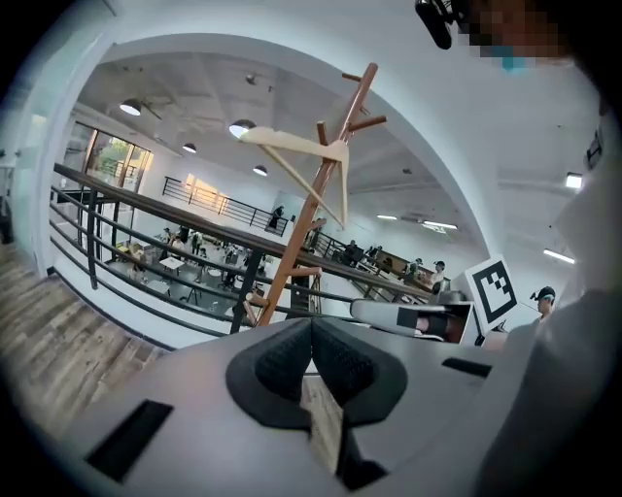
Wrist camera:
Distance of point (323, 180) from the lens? 34.8 cm.
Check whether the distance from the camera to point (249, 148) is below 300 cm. No.
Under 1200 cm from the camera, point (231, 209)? Yes.
